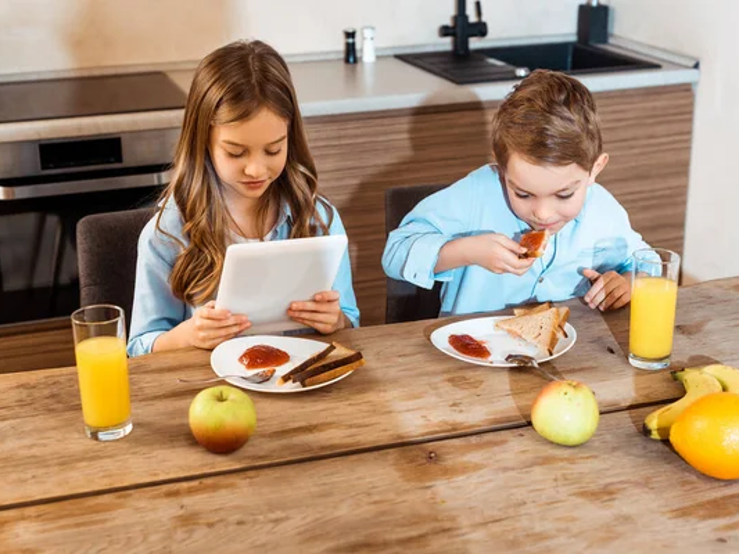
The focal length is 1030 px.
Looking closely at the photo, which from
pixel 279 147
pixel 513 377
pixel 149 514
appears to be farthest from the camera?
pixel 279 147

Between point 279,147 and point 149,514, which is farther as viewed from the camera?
point 279,147

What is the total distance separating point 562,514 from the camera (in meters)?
1.23

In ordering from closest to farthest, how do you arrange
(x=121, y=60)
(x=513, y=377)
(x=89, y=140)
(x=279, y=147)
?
(x=513, y=377) < (x=279, y=147) < (x=89, y=140) < (x=121, y=60)

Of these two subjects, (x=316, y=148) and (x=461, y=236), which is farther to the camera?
(x=316, y=148)

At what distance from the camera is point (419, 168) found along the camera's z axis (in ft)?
9.52

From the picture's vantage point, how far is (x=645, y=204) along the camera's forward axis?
310 cm

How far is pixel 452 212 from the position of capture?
80.2 inches

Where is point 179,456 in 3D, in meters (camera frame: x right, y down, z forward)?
(-0.25, 0.23, 1.35)

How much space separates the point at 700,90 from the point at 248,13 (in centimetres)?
137

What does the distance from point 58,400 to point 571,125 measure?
0.97 metres

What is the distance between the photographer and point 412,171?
290 centimetres

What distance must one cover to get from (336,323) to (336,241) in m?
0.20

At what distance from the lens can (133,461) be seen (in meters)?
1.34

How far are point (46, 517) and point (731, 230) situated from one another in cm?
226

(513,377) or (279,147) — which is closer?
(513,377)

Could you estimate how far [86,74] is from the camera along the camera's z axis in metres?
3.10

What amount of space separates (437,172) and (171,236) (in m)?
1.23

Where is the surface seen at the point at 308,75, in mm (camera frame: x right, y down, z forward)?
(-181, -598, 3066)

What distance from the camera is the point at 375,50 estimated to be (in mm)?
3316

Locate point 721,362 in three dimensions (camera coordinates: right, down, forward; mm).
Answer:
(548, 133, 1604)

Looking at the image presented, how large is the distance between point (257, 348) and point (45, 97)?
1536 mm

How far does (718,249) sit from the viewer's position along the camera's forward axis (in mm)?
3000
